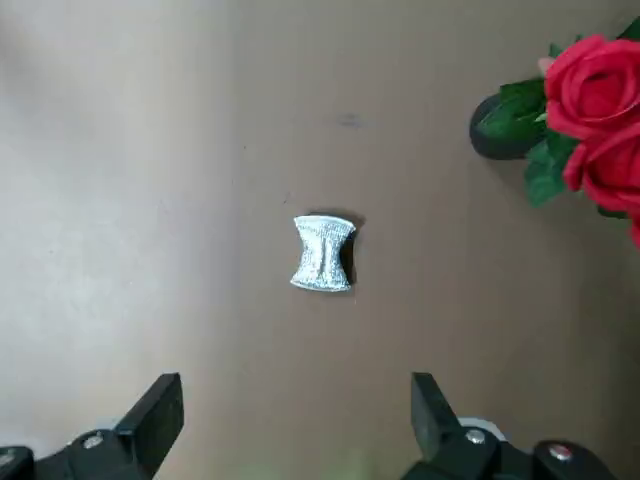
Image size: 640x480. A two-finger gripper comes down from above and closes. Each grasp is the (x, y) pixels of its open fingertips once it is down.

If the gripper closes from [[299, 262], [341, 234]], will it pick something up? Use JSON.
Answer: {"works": false, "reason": "too_narrow"}

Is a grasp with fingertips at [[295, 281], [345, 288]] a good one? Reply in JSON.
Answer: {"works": false, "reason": "too_narrow"}

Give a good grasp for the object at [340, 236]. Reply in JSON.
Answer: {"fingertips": [[294, 244], [345, 252]]}

